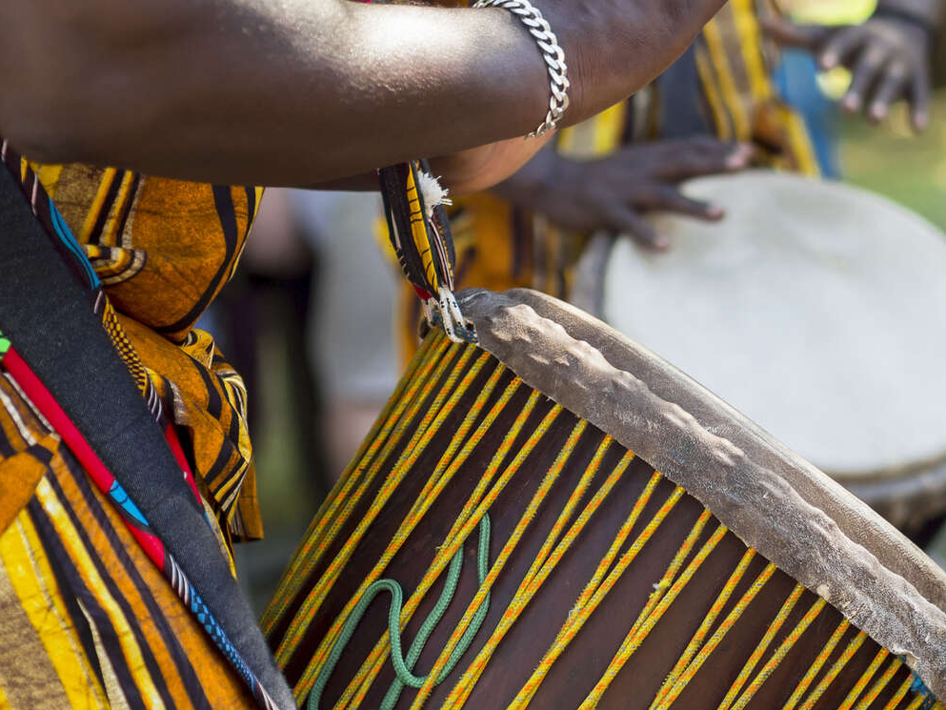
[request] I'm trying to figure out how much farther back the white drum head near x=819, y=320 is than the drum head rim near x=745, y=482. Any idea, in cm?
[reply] 56.0 cm.
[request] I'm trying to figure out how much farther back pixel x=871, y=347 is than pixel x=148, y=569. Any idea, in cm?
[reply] 60.8 cm.
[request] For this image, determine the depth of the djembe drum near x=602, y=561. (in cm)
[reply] 109.5 cm.
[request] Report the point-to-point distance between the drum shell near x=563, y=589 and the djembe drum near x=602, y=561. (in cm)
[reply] 2.6 cm.
